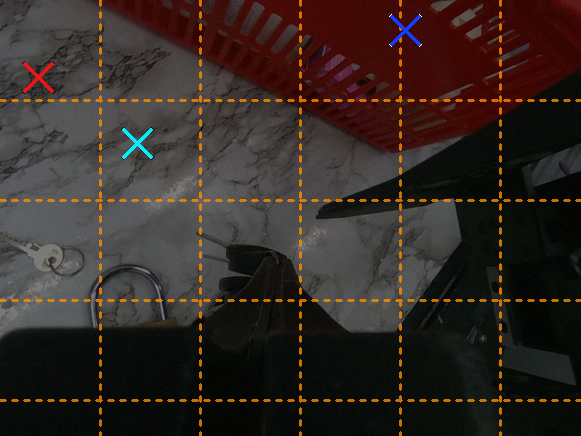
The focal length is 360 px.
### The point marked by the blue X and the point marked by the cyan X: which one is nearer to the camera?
It's the point marked by the blue X.

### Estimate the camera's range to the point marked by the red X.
Maybe 27.8 centimetres.

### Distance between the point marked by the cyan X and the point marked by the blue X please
Roughly 23.1 centimetres.

